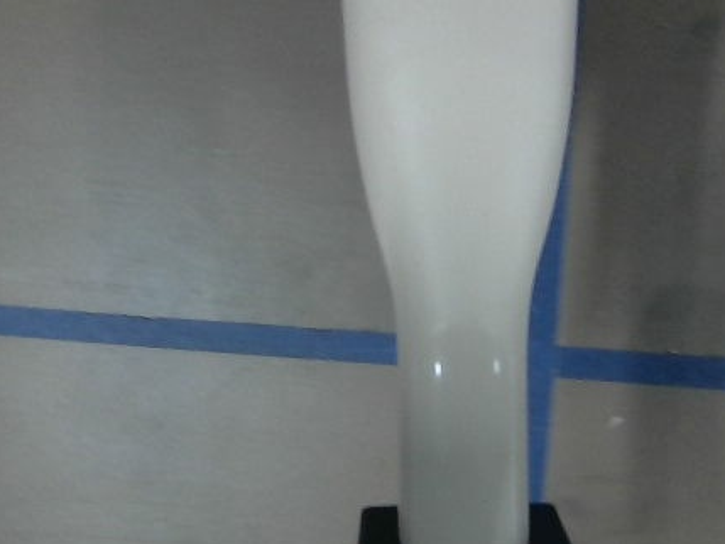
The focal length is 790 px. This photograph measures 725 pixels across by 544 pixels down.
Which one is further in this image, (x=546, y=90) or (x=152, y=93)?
(x=152, y=93)

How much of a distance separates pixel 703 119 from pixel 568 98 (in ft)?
0.285

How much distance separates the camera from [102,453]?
254 mm

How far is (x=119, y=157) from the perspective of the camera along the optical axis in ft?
0.752

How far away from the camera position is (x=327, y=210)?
22.5 centimetres

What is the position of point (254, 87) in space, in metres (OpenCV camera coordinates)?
(-0.030, -0.051, 0.219)

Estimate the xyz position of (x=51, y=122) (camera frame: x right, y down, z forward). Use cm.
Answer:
(-8.9, -4.3, 22.9)

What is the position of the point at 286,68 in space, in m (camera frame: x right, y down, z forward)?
(-0.021, -0.056, 0.216)

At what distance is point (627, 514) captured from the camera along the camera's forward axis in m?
0.236

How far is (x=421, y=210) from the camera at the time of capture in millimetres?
133

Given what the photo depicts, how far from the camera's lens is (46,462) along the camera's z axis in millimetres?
258

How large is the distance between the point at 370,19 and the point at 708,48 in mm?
113

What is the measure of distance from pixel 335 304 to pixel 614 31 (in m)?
0.108

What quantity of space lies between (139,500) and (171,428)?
0.029 metres

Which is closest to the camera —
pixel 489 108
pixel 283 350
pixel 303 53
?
pixel 489 108

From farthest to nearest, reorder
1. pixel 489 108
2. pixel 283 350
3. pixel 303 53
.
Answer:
pixel 283 350 > pixel 303 53 > pixel 489 108

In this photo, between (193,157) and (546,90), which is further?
(193,157)

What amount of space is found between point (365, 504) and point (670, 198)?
0.130 metres

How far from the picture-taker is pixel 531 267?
13.8 centimetres

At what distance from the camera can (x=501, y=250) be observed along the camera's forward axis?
0.133 m

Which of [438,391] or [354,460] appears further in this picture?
[354,460]

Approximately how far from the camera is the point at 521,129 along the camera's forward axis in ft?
0.432

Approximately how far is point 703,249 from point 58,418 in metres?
0.202
